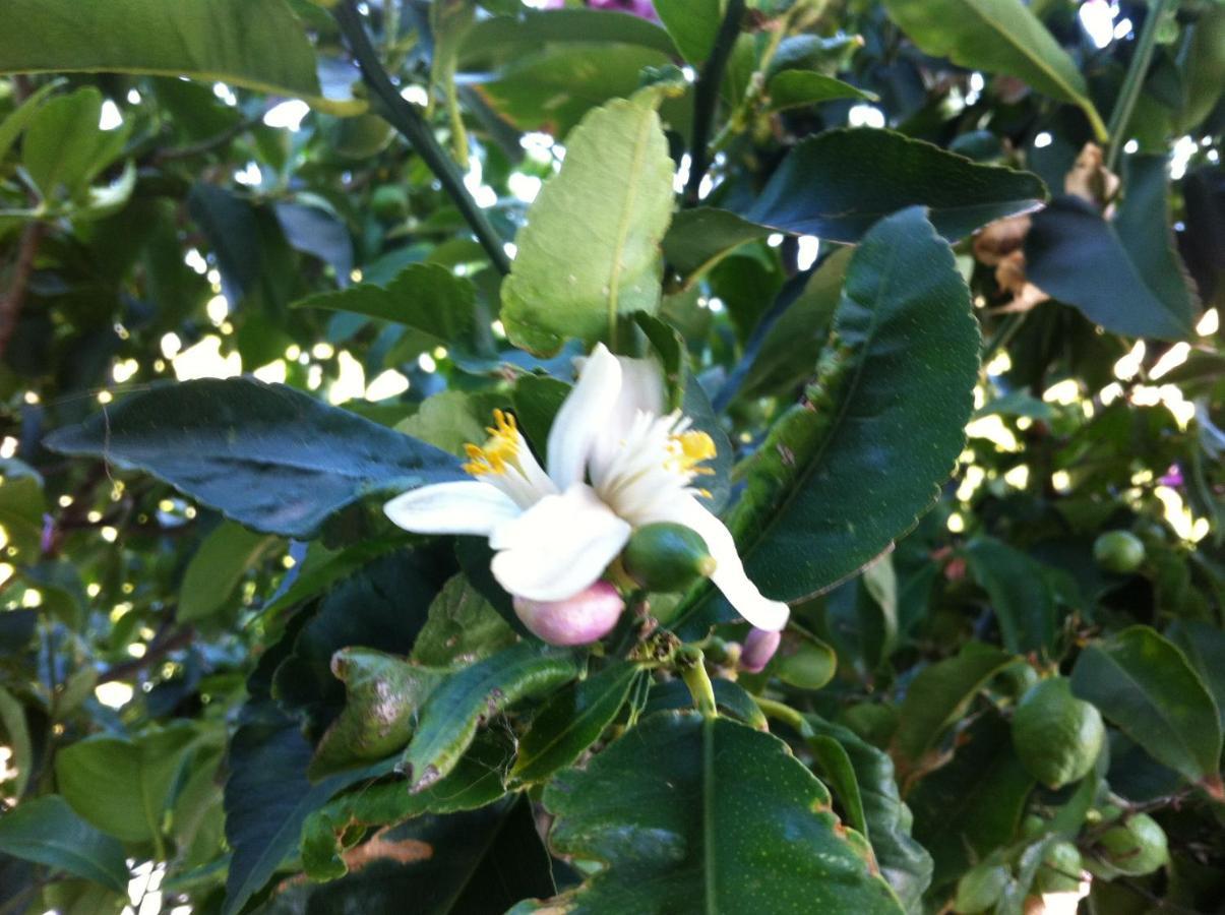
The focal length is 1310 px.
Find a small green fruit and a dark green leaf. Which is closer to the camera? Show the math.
Small green fruit: at (1056, 733), depth ≈ 33.3 cm
Dark green leaf: at (256, 452), depth ≈ 24.0 cm
Compare the depths: 24.0 < 33.3
Closer to the camera: dark green leaf
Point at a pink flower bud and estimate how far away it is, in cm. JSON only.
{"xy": [572, 615], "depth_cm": 21.0}
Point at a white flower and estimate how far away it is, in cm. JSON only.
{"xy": [587, 491], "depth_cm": 21.8}
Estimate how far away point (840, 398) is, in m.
0.246
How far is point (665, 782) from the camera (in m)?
0.224
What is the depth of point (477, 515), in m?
0.219
